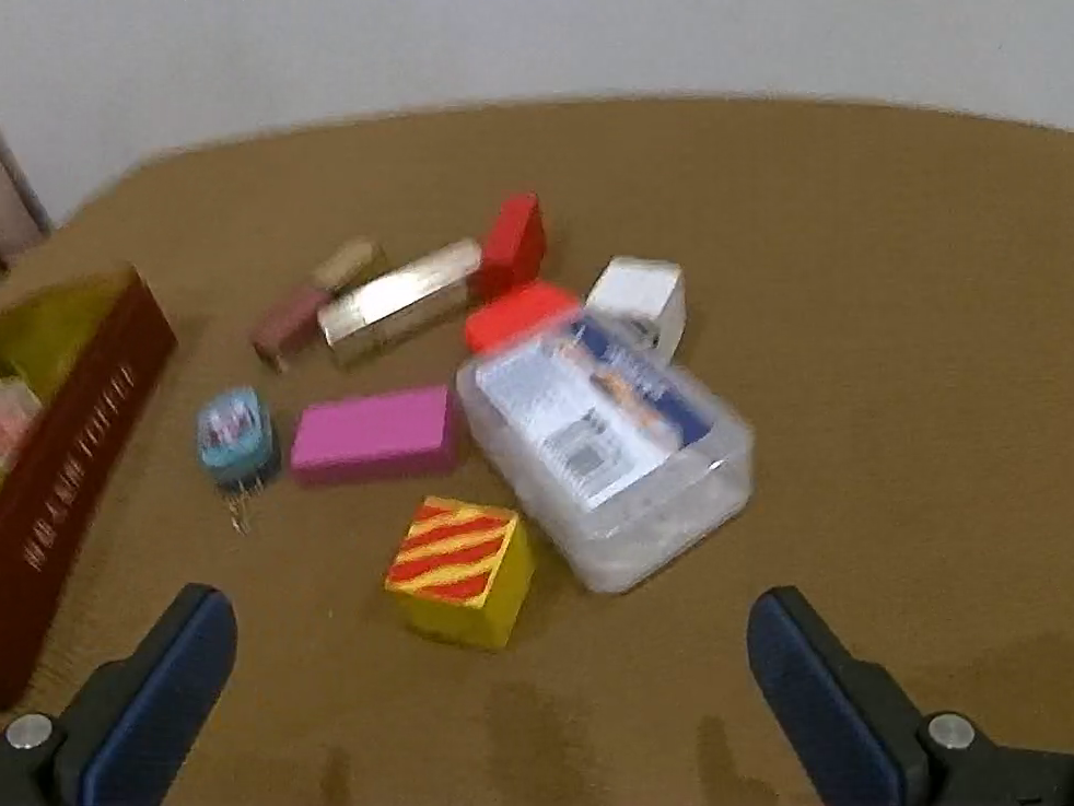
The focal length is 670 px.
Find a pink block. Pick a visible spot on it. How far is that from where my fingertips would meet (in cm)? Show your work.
Where the fingertips would meet: pixel (485, 575), depth ~ 12.9 cm
Pink block: pixel (376, 437), depth ~ 26.0 cm
Ahead = object depth - fingertip depth = 26.0 - 12.9 = 13.1 cm
Right of the fingertips ~ -4.1 cm
Down from the fingertips ~ -1.8 cm
Distance = sqrt(ahead**2 + right**2 + down**2) = sqrt(13.1**2 + (-4.1)**2 + (-1.8)**2) = 13.8 cm
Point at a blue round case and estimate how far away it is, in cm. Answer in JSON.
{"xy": [234, 432], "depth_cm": 27.8}
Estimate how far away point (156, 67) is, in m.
0.618
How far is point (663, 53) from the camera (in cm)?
44.8
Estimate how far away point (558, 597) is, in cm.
21.5
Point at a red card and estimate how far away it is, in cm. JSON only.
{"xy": [514, 245], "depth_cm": 30.9}
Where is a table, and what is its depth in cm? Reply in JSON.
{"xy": [994, 350], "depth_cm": 24.1}
